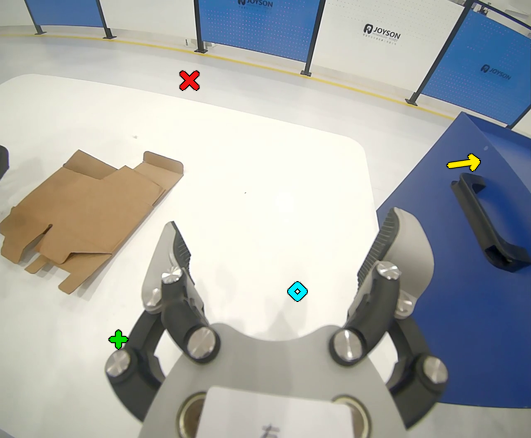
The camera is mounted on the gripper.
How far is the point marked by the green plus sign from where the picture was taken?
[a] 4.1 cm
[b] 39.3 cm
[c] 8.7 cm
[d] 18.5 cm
[d] 18.5 cm

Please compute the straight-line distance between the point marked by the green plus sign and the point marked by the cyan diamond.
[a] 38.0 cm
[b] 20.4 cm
[b] 20.4 cm

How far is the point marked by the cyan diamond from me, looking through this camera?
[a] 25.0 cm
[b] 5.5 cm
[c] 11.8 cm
[a] 25.0 cm

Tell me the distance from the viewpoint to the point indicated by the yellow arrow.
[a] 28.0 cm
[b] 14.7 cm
[a] 28.0 cm

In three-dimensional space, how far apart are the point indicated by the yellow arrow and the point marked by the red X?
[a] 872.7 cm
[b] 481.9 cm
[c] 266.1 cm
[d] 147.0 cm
[c] 266.1 cm

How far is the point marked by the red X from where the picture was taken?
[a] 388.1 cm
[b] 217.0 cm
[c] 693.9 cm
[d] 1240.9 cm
[b] 217.0 cm

